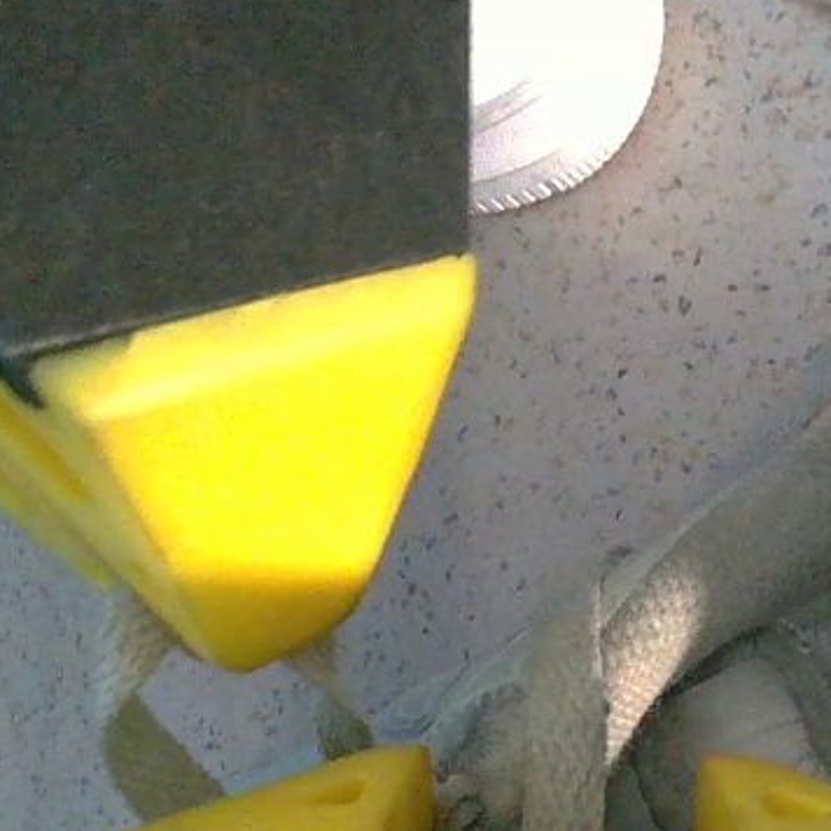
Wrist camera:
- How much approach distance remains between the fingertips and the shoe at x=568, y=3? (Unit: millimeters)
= 150
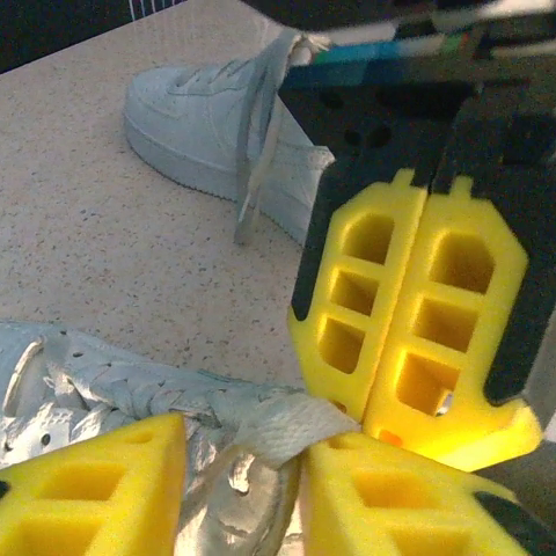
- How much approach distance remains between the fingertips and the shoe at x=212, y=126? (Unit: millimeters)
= 235
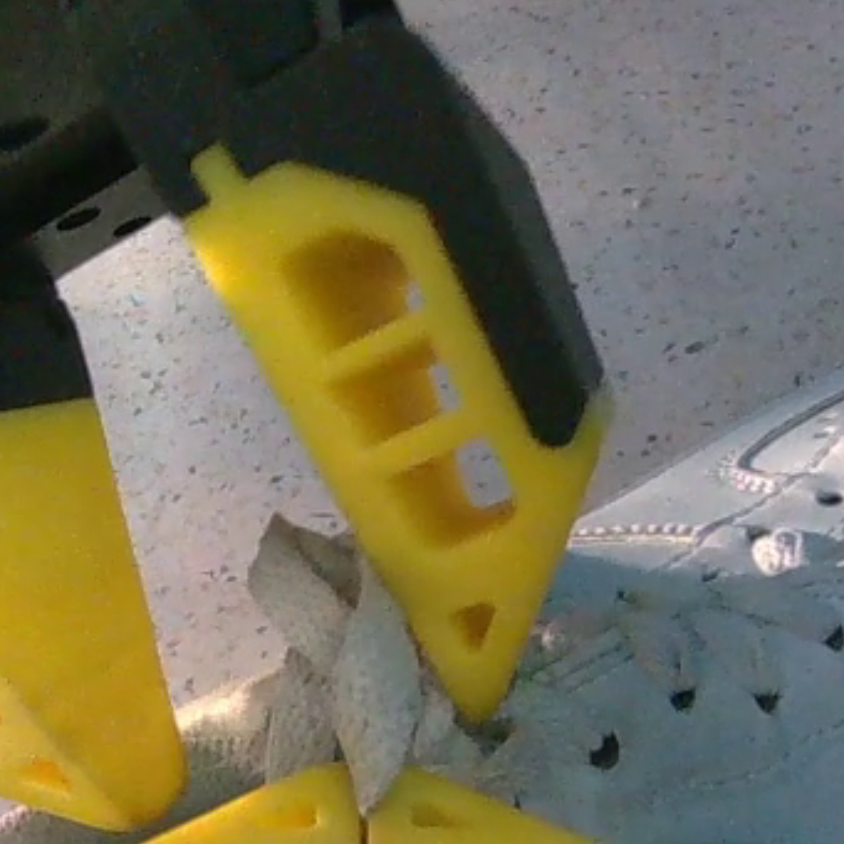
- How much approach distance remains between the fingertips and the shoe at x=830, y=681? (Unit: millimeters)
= 32
